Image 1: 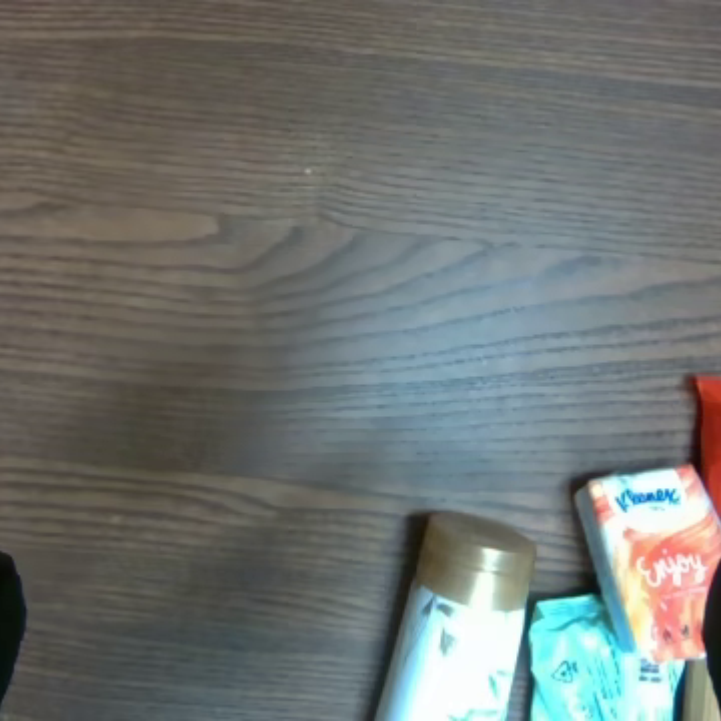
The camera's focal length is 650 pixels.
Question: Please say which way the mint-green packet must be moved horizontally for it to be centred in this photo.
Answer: left

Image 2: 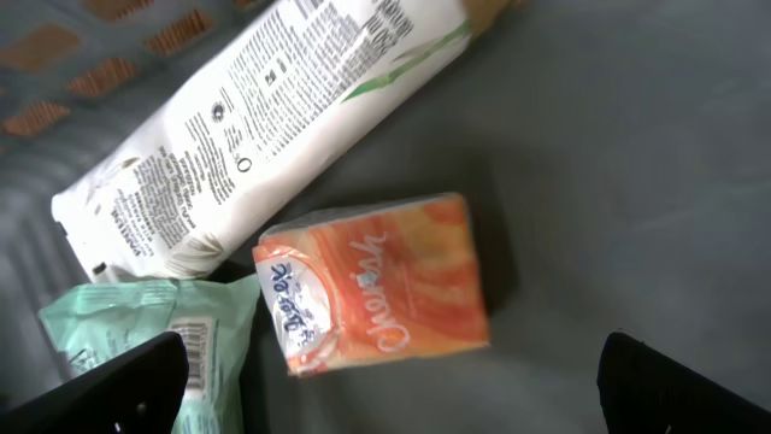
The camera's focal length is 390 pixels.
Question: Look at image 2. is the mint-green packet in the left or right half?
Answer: left

